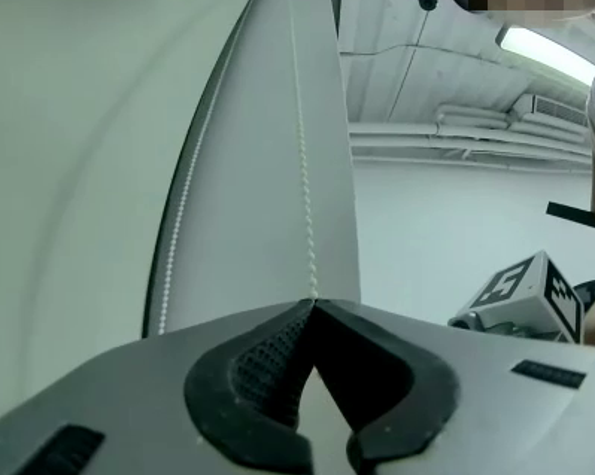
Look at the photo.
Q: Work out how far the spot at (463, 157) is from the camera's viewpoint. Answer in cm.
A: 183.5 cm
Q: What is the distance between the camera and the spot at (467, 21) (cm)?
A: 83.2 cm
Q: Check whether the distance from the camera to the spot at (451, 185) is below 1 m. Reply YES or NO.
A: NO
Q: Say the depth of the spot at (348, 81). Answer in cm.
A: 145.1 cm
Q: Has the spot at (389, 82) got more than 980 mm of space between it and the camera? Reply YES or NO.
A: YES
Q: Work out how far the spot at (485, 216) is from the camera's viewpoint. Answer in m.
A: 1.751 m
